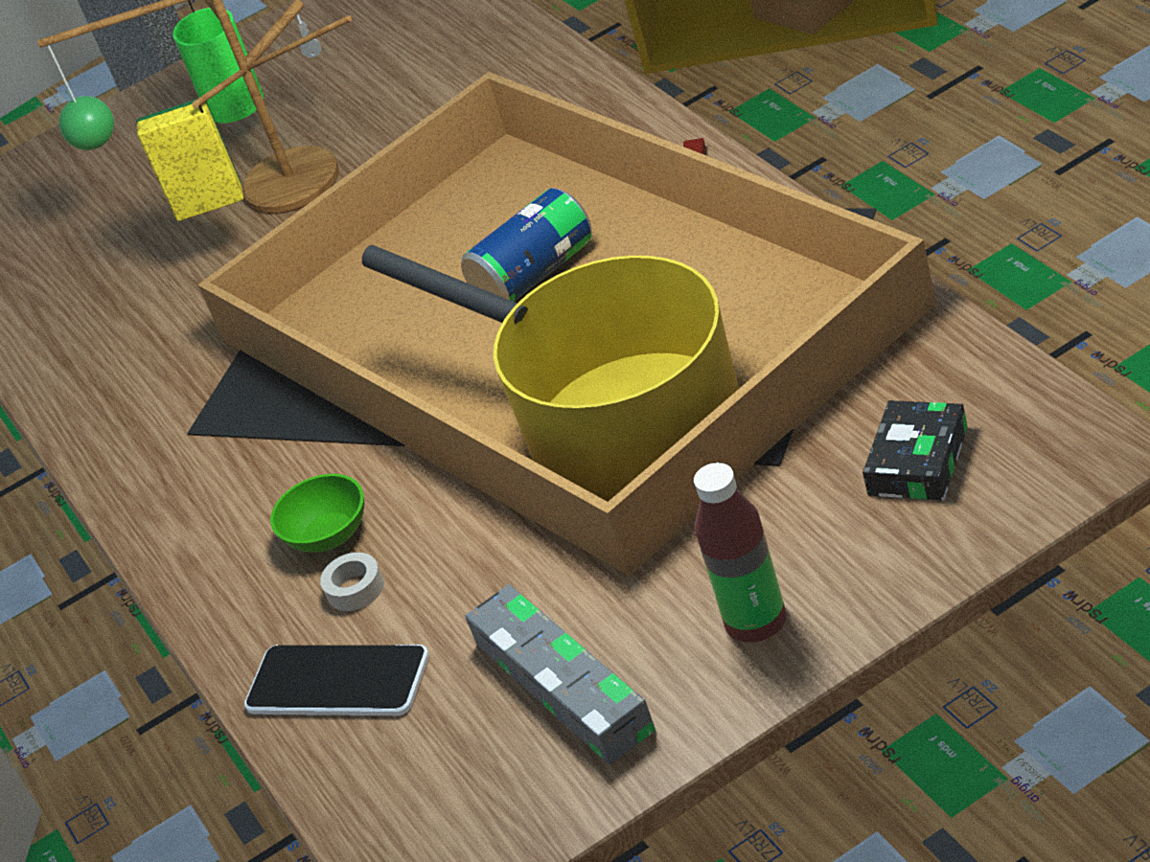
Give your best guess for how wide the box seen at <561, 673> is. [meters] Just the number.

0.05

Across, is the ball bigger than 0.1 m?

nope

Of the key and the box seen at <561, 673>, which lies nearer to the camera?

box

